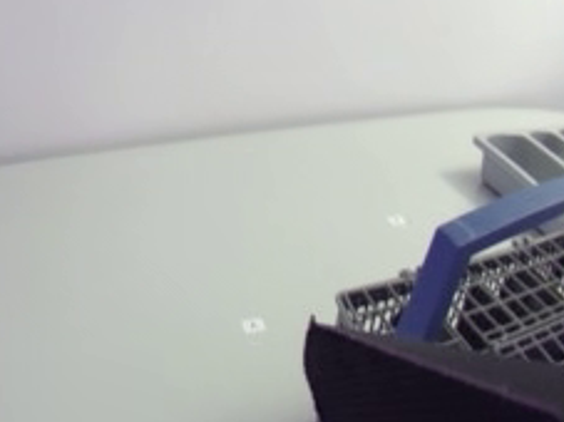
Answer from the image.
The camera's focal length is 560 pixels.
In this image, the depth of point column 269, row 400 is roughly 0.403 meters.
In this image, the depth of point column 26, row 420 is roughly 0.356 meters.
In this image, the depth of point column 301, row 316 is roughly 0.485 meters.
In this image, the depth of point column 267, row 353 is roughly 0.443 meters.
In this image, the depth of point column 204, row 78 is roughly 0.747 meters.
